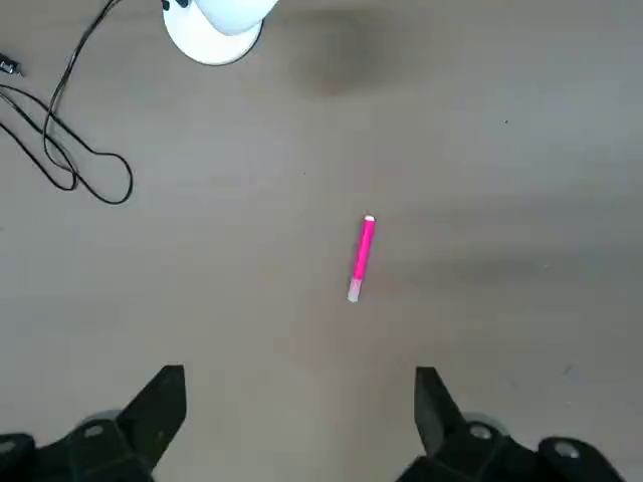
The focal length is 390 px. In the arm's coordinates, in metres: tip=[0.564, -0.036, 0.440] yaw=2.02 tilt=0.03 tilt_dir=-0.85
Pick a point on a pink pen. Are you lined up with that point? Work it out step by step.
Pink pen: at (369, 221)
Going straight down, the gripper lands at: (330, 241)
Offset right in the picture ≈ 0.057 m
Offset up in the picture ≈ 0.031 m
Picture right, in the arm's axes = (cos(yaw), sin(yaw)) = (cos(2.02), sin(2.02)) = (-0.434, 0.901)
Picture up, in the arm's axes = (-sin(yaw), cos(yaw)) = (-0.901, -0.434)
Move = offset right * picture right + offset up * picture up = 0.057 * (-0.434, 0.901) + 0.031 * (-0.901, -0.434) = (-0.053, 0.038) m
New position = tip + move = (0.564, -0.036) + (-0.053, 0.038) = (0.511, 0.002) m
Distance to move = sqrt((-0.053)^2 + 0.038^2) = 0.065 m
Lined up (within 0.02 m)? 0.065 >= 0.02, so no
